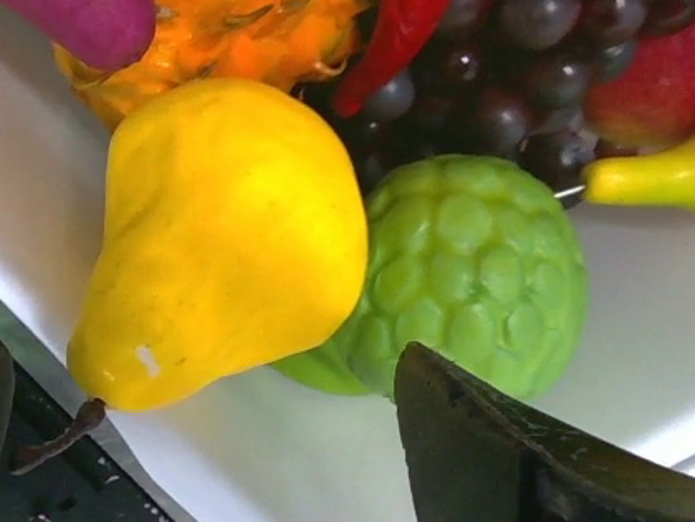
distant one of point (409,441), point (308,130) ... point (308,130)
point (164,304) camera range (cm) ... 14.1
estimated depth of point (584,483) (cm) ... 7.9
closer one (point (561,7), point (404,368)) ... point (404,368)
